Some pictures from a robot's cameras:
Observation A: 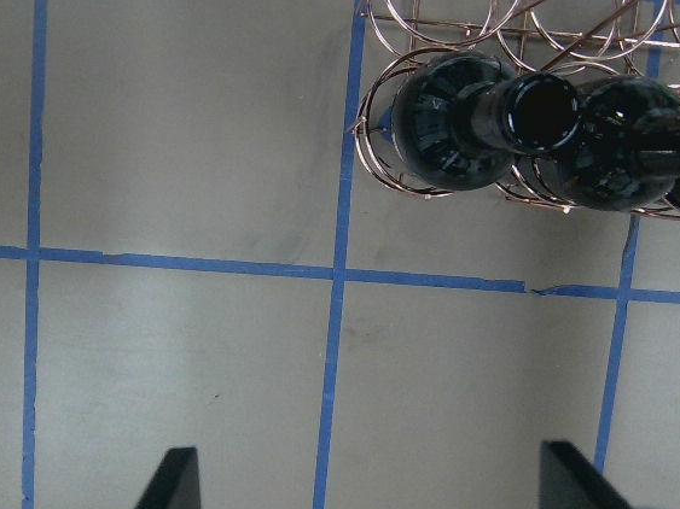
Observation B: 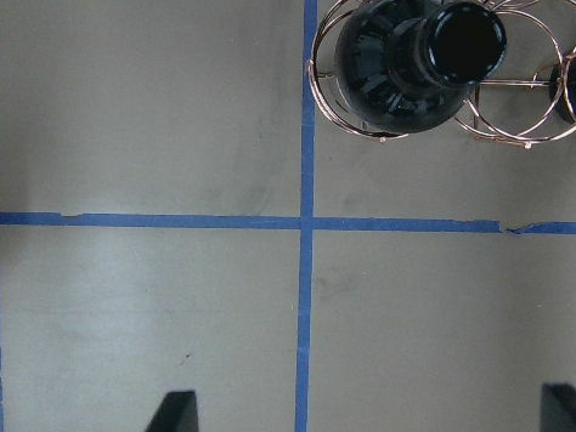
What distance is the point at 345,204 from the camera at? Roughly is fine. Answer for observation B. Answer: It's 0.44 meters away.
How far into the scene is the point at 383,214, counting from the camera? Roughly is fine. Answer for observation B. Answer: Somewhere near 0.44 meters.
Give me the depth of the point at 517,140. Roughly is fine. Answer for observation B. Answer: Depth: 0.34 meters.
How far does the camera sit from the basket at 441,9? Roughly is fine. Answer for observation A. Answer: Its depth is about 0.44 meters.
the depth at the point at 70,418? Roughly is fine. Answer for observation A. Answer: 0.46 meters, roughly.
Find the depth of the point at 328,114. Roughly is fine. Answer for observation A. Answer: About 0.44 meters.
